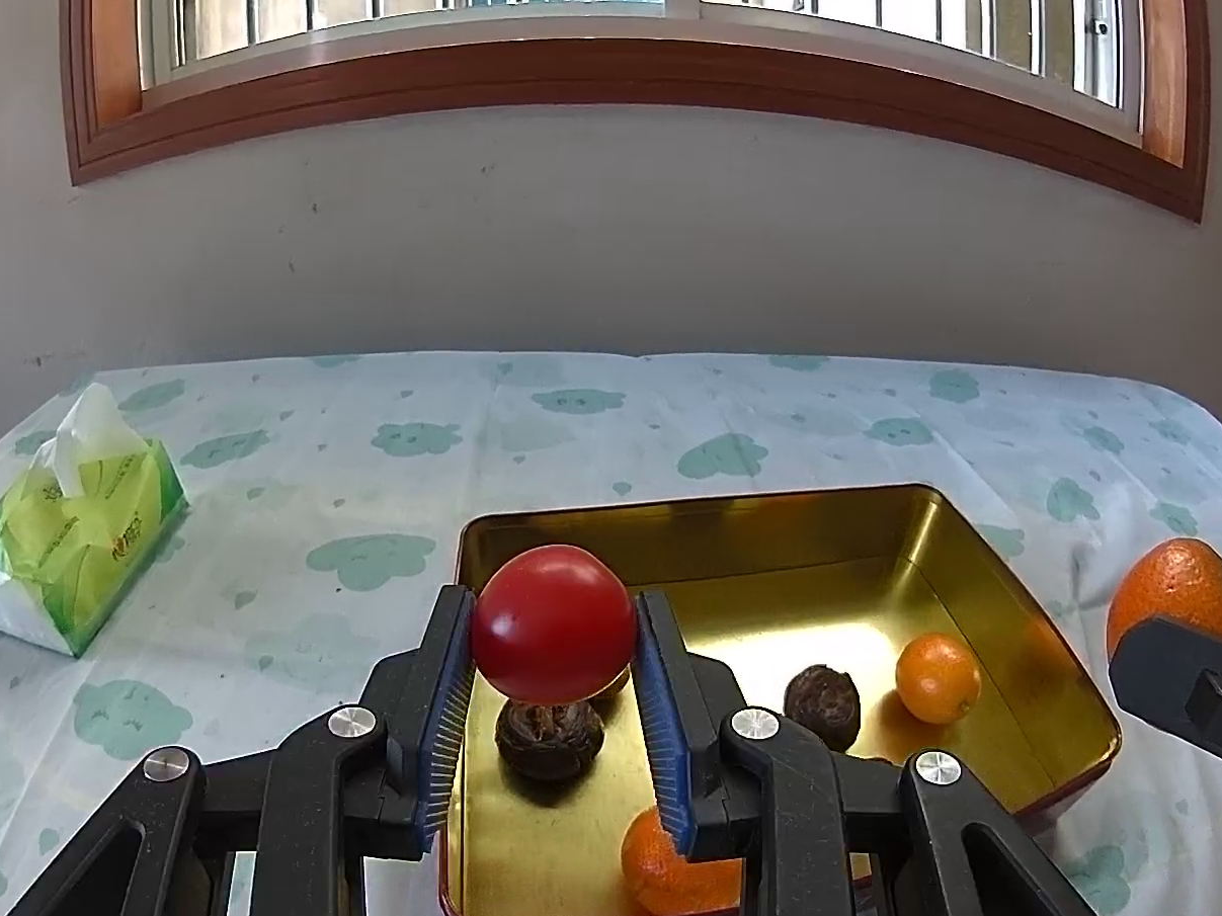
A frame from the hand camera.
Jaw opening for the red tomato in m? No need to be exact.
0.03 m

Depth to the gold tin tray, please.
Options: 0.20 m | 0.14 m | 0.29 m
0.29 m

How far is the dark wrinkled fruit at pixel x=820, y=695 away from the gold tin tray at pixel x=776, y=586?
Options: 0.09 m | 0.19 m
0.09 m

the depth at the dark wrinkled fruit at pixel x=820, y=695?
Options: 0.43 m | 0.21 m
0.21 m

